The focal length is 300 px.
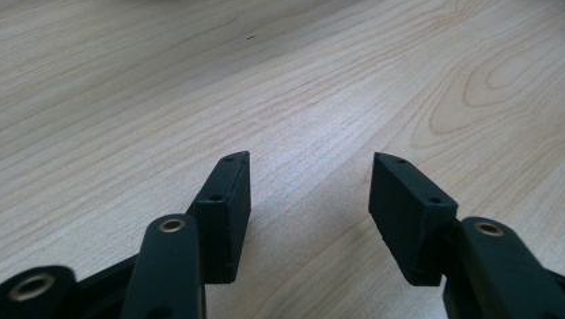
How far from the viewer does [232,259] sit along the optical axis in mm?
73

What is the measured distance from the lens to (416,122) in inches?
5.68

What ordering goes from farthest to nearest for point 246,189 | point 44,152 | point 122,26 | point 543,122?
point 122,26, point 543,122, point 44,152, point 246,189

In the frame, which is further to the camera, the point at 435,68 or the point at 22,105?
the point at 435,68

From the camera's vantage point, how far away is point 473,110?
0.493 feet

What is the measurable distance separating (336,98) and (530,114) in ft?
0.33

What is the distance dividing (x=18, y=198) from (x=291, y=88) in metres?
0.13

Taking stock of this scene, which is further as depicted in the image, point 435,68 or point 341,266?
point 435,68

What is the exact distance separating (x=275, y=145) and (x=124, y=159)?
0.07m

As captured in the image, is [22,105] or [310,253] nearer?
[310,253]

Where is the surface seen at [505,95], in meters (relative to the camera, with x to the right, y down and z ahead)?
(0.120, -0.034, 0.157)

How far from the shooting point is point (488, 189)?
126 millimetres

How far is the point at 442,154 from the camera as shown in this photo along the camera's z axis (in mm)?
135

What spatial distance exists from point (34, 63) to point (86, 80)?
0.107 feet

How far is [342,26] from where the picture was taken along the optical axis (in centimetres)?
18.3

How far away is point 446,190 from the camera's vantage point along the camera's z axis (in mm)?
126

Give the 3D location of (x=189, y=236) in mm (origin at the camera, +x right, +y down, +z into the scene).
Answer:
(-20, 16, 62)

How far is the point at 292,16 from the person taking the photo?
0.19 m

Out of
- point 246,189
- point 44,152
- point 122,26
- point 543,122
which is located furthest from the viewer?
point 122,26

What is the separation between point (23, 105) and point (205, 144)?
91 millimetres

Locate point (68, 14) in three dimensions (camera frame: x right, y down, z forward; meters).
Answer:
(-0.130, -0.089, 0.178)

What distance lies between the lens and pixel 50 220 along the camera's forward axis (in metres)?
0.11

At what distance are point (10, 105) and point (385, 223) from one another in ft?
0.57
